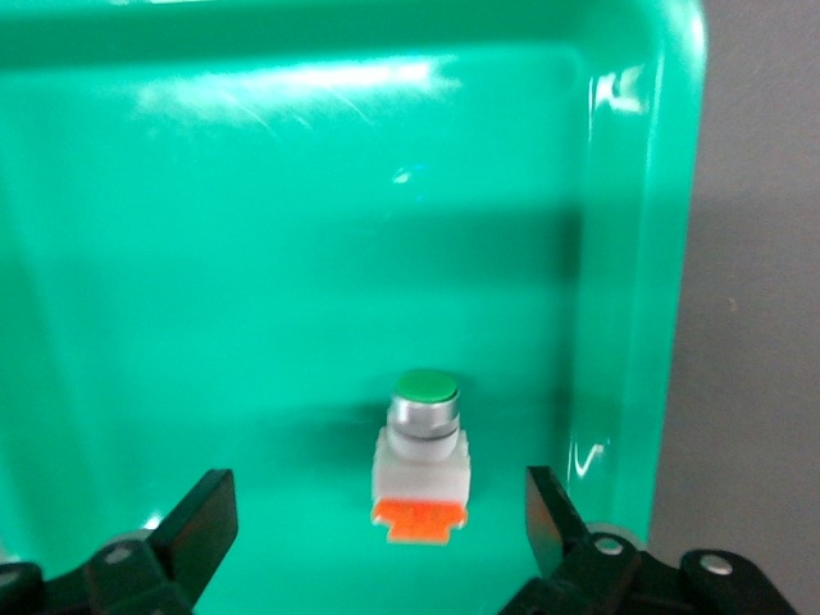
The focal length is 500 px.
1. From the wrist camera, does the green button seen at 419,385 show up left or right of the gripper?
Right
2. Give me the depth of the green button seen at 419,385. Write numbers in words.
Nineteen centimetres
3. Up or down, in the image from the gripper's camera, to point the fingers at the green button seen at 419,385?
Up
